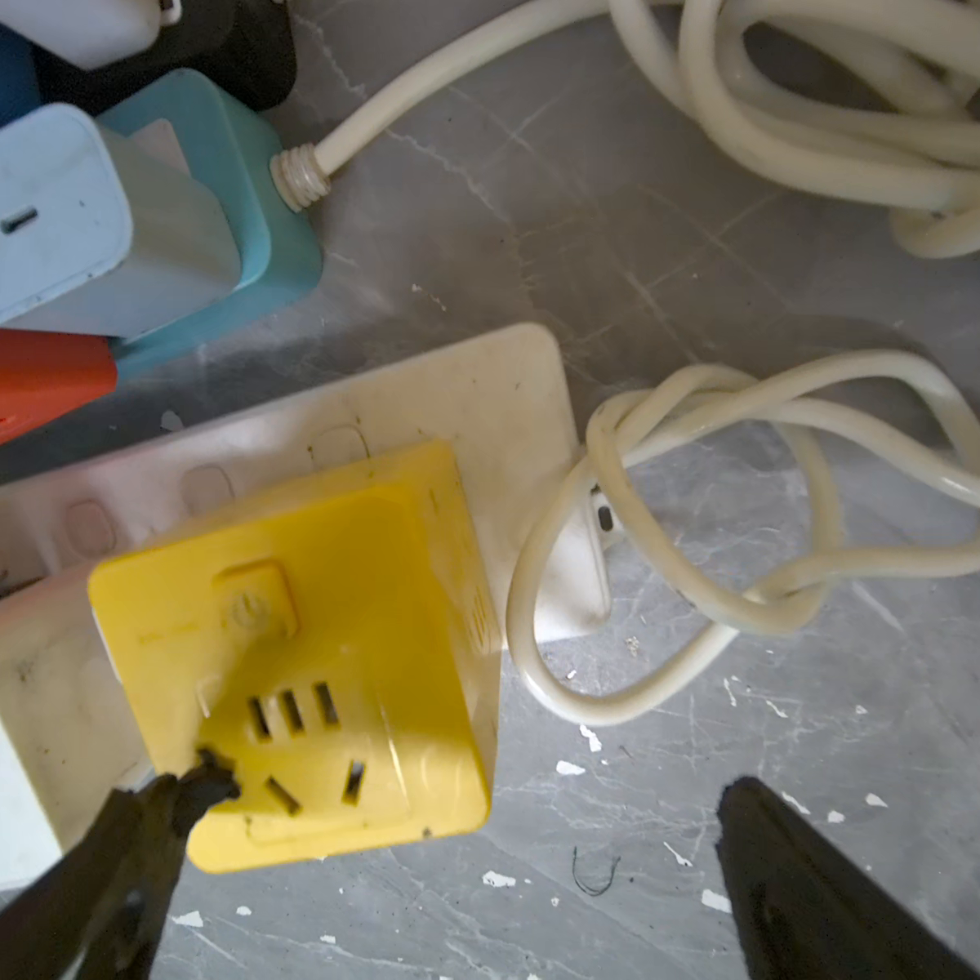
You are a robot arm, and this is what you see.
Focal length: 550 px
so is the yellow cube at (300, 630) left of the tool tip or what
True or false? true
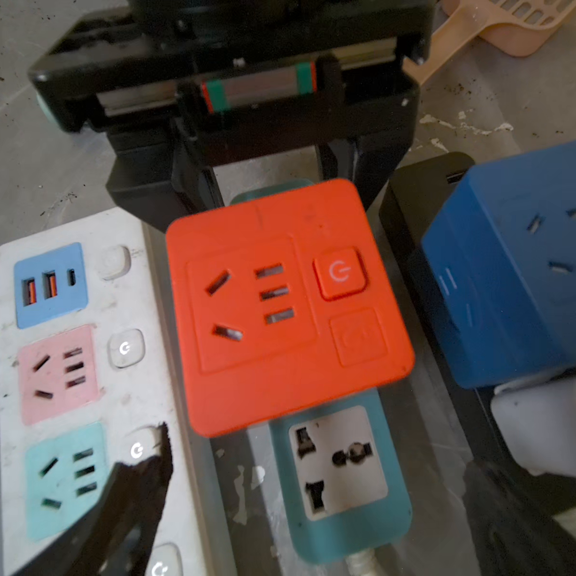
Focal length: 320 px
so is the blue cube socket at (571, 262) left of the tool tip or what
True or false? false
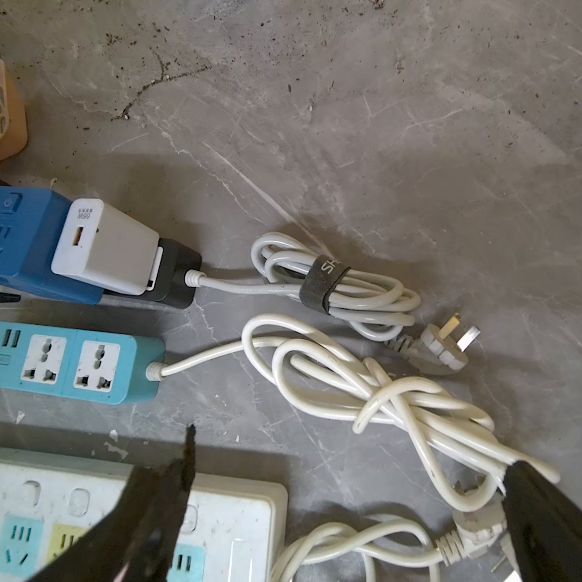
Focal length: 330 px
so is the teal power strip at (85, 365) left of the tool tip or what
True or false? true
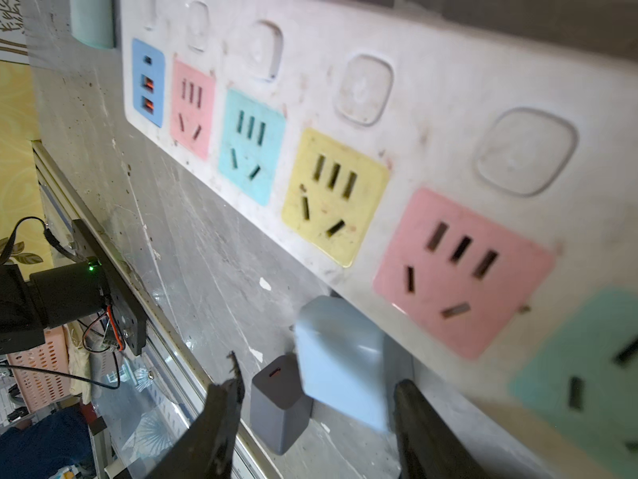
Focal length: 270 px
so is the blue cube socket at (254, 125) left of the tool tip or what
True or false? true
